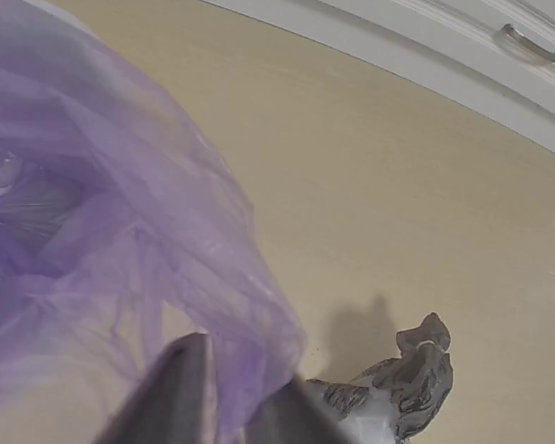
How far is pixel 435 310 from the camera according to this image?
1.419 ft

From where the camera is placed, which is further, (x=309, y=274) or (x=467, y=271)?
(x=467, y=271)

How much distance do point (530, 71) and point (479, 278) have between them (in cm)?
31.9

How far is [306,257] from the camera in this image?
40.6 cm

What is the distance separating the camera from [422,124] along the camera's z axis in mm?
546

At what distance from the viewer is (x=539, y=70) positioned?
47.6cm

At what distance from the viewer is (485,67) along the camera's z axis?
0.501 metres

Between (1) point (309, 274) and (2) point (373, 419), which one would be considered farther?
(1) point (309, 274)

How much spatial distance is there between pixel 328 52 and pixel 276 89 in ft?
0.442

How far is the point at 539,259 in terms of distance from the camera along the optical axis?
1.701 feet

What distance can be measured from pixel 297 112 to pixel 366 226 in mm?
174

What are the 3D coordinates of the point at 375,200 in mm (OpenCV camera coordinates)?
(125, -24, 463)

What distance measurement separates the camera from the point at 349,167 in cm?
47.0

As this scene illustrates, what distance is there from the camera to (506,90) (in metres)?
0.535

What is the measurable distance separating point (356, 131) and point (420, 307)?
24.3 centimetres

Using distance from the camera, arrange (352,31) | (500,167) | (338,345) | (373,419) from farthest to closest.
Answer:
(500,167)
(352,31)
(338,345)
(373,419)

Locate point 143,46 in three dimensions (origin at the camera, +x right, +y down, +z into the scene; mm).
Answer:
(-185, -243, 448)

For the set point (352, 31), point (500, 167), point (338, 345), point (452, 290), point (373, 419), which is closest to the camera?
point (373, 419)

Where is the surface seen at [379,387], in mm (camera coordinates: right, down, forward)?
(89, 143, 310)

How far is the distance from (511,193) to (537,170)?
4.39 inches

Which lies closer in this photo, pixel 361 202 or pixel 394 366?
pixel 394 366

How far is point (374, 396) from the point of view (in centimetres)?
31.6

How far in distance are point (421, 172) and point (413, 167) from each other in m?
0.013
